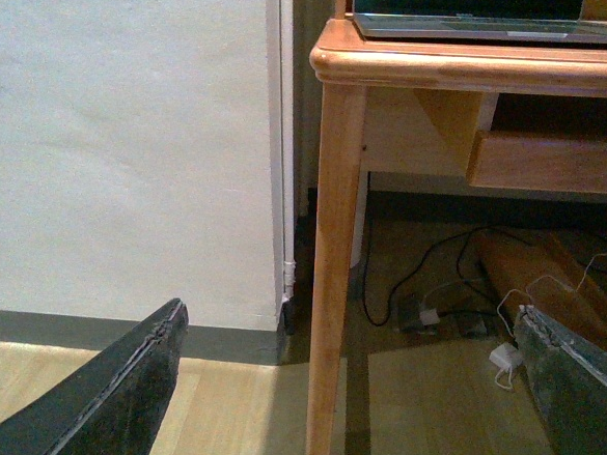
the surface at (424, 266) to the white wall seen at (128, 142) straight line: 94.0 centimetres.
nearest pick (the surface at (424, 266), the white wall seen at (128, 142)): The white wall seen at (128, 142).
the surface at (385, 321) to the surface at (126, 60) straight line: 83.8 centimetres.
